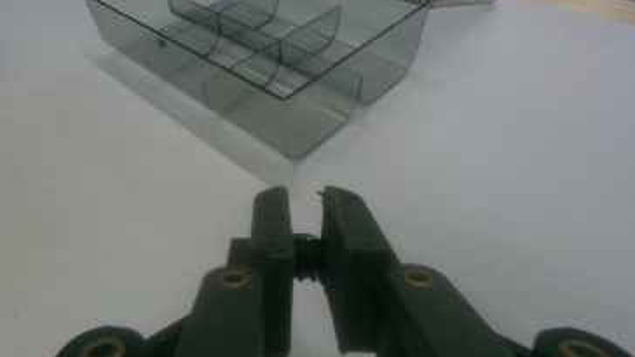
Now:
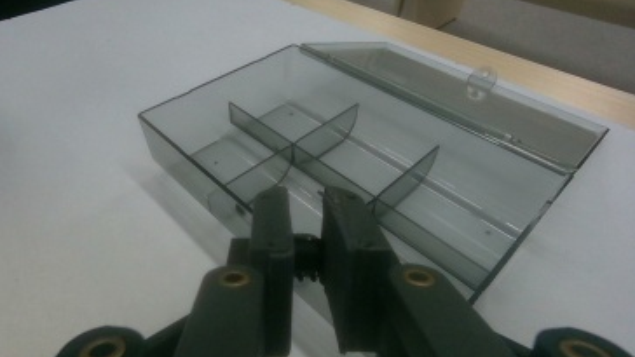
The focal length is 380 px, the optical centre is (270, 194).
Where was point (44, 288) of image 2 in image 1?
[15, 133]
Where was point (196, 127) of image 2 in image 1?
[139, 13]
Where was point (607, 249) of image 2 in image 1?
[476, 76]
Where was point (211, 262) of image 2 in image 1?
[152, 106]
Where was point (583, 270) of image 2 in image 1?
[453, 90]
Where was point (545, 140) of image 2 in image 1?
[445, 9]
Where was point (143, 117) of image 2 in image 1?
out of view
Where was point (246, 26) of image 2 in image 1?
out of view
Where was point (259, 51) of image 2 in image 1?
out of view
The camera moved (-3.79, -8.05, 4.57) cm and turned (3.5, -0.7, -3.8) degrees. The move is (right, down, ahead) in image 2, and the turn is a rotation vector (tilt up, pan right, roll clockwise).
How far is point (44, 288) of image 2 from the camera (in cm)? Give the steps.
Same point in image 1: (15, 133)
Lens distortion: small
Corrected for the turn = (15, 133) rotated by (-3.5, 0.7, 3.8) degrees = (28, 141)
Parallax in y = 141 - 288 = -147 px
Pixels from centre = 141 - 194 = -53 px
Depth = (focal length * move down - pixels from centre * move ahead) / parallax = (380 * (-8.05) - (-53) * 4.57) / (-147) = (-3059 - (-242.21)) / (-147) = -2816.79 / (-147) = 19.2 cm
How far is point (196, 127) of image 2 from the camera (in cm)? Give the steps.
Same point in image 1: (139, 13)
Lens distortion: small
Corrected for the turn = (139, 13) rotated by (-3.5, 0.7, 3.8) degrees = (159, 34)
Parallax in y = 34 - 127 = -93 px
Pixels from centre = 34 - 194 = -160 px
Depth = (focal length * move down - pixels from centre * move ahead) / parallax = (380 * (-8.05) - (-160) * 4.57) / (-93) = (-3059 - (-731.2)) / (-93) = -2327.8 / (-93) = 25.0 cm
